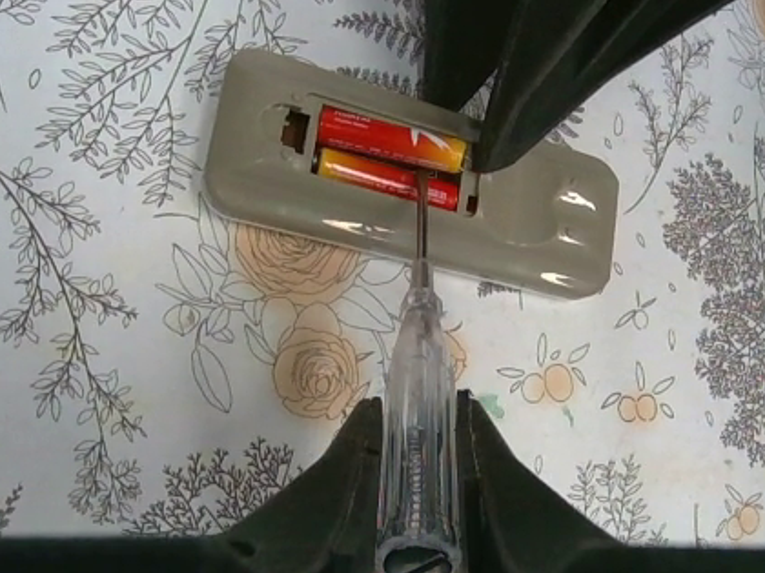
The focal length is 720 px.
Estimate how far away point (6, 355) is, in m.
0.186
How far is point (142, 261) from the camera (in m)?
0.200
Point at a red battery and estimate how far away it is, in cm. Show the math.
Location: (394, 142)
Edges: (319, 124), (463, 159)
Apparent size = √((463 - 319)² + (159 - 124)²) = 148 px
Actual size ≈ 4.3 cm
Distance = focal length · actual size / apparent size = 720 · 4.3 / 148 = 20.9 cm
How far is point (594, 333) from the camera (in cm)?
25.0
